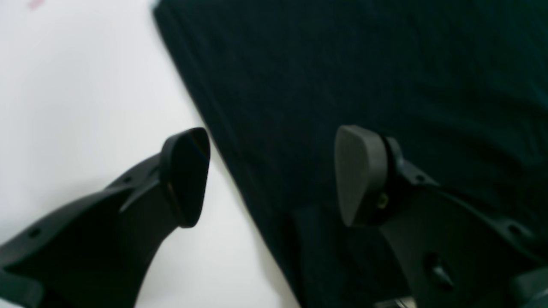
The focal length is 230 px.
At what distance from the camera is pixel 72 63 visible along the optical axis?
23.1cm

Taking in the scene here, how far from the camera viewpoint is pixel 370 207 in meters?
0.082

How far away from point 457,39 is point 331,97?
111 mm

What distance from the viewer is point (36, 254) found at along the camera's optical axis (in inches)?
1.83

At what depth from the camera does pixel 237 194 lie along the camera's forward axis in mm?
214

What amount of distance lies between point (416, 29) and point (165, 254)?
1.000 ft

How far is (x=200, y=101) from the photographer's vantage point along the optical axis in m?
0.217

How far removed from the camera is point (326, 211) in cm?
20.2

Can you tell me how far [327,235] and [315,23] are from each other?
0.185 metres

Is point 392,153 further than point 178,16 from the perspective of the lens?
No

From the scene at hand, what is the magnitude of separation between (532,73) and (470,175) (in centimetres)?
9.1

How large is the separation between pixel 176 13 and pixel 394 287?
1.035 ft

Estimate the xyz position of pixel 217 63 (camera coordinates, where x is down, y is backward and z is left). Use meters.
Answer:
(-0.086, -0.215, 0.056)

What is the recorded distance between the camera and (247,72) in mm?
212

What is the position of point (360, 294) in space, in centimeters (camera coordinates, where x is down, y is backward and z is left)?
(12.0, -20.0, -7.0)

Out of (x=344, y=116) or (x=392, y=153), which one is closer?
(x=392, y=153)

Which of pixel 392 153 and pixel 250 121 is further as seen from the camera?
pixel 250 121

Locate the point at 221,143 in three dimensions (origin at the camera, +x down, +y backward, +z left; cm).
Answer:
(-1.2, -21.5, 5.3)

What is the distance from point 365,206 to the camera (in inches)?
3.23

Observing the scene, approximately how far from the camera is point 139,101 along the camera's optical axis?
0.223 meters

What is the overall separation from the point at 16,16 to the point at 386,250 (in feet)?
1.423
